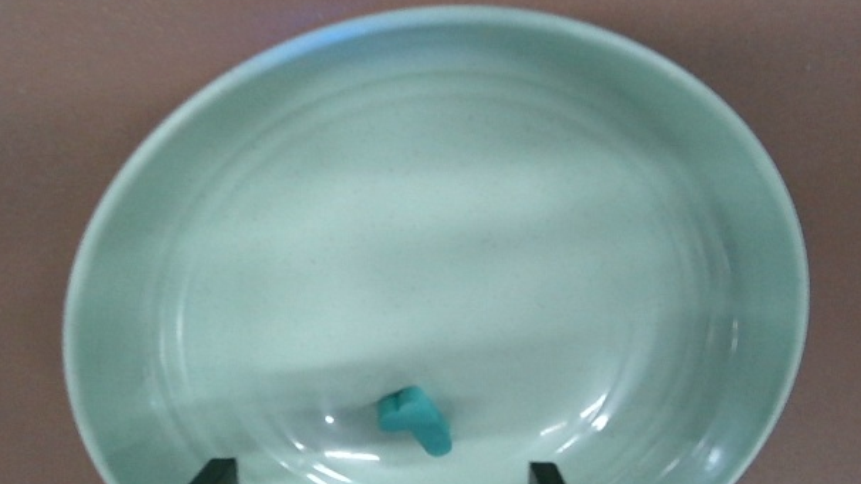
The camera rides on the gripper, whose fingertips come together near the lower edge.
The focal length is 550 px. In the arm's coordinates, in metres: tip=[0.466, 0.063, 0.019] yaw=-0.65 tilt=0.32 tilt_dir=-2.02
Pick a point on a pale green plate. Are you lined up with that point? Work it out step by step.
Pale green plate: pixel (488, 206)
Where the gripper would land: (386, 434)
Error right in the image ≈ 0.031 m
Error up in the image ≈ 0.078 m
Image right, in the arm's axes = (cos(yaw), sin(yaw)) = (cos(-0.65), sin(-0.65)) = (0.796, -0.605)
Image up, in the arm's axes = (-sin(yaw), cos(yaw)) = (0.605, 0.796)
Move = error right · image right + error up · image up = 0.031 · (0.796, -0.605) + 0.078 · (0.605, 0.796) = (0.072, 0.043) m
New position = tip + move = (0.466, 0.063) + (0.072, 0.043) = (0.538, 0.106) m
Distance to move = √(0.072² + 0.043²) = 0.084 m
Lined up (within 0.02 m)? 0.084 ≥ 0.02, so no
